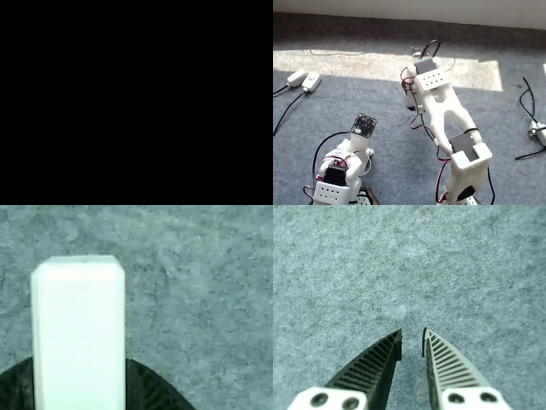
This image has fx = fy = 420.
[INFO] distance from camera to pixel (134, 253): 17.1 centimetres
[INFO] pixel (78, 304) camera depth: 10.5 centimetres
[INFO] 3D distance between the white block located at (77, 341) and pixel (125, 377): 2.3 centimetres
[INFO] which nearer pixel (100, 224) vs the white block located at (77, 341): The white block located at (77, 341)
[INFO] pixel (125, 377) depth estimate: 12.2 centimetres
